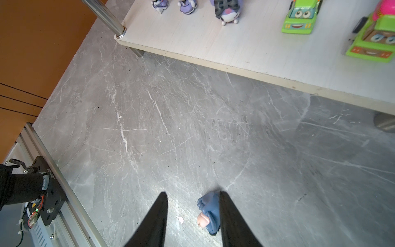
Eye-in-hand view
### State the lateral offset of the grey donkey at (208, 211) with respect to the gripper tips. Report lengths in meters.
Right by 0.019m.

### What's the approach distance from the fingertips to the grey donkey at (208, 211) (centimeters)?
~5.1cm.

